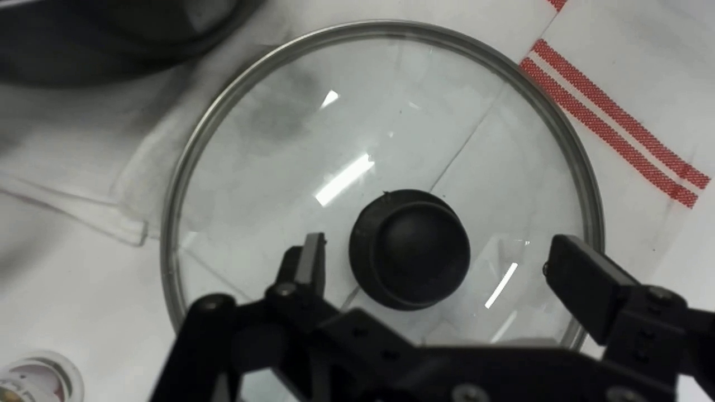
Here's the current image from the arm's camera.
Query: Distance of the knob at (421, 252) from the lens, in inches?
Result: 8.1 inches.
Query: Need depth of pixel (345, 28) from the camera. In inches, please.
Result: 9.3 inches.
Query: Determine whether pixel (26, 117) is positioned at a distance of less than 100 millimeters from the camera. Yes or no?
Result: No.
